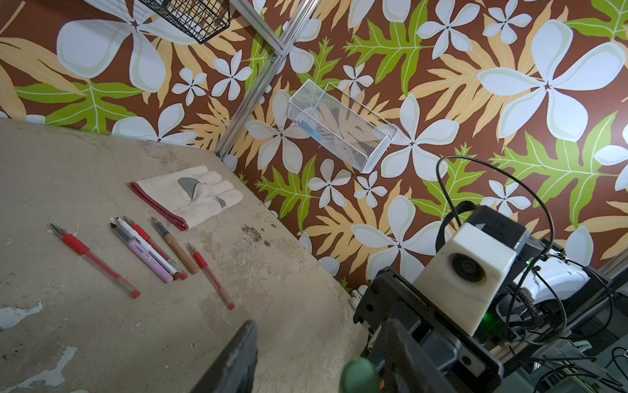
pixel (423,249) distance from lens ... 666 mm
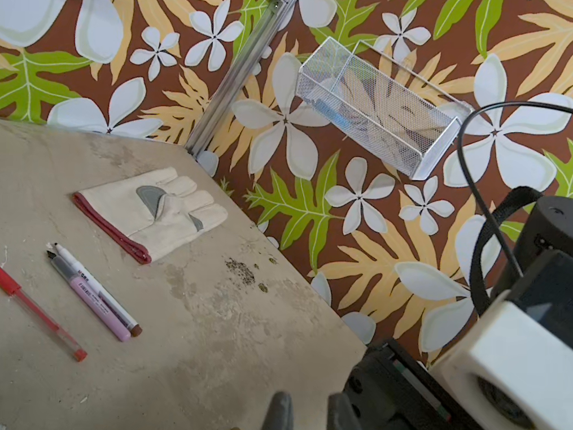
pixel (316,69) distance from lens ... 687 mm
